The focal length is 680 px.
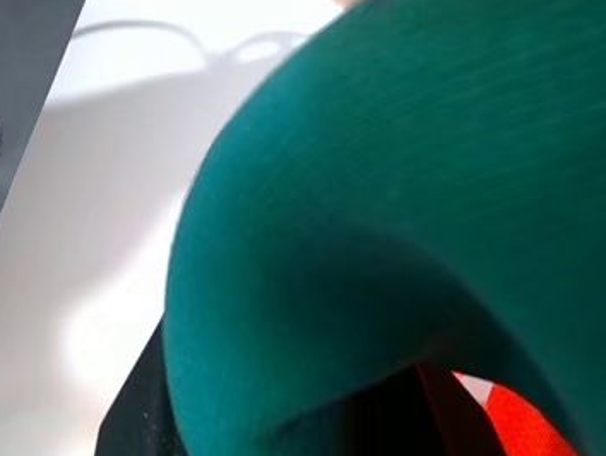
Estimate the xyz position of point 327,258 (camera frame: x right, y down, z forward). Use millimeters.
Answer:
(2, 2, 54)

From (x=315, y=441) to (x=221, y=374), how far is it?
11mm

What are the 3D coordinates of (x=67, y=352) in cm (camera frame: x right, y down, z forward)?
(-9.3, 4.9, 25.9)

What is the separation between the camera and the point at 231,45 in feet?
1.151

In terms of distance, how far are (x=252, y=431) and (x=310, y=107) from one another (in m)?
0.027

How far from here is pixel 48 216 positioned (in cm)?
29.1

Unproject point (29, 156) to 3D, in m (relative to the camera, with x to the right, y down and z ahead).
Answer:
(-0.129, -0.034, 0.306)

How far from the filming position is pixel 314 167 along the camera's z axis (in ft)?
0.171

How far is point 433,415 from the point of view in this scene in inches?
2.62

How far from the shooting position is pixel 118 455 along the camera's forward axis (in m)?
0.064

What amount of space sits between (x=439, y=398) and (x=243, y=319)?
0.025m

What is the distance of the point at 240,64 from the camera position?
0.342 metres

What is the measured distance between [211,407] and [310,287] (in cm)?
1.3

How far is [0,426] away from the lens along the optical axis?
24.3 cm

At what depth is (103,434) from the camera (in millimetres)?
69

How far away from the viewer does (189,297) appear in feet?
0.182

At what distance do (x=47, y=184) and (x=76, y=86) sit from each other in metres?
0.057
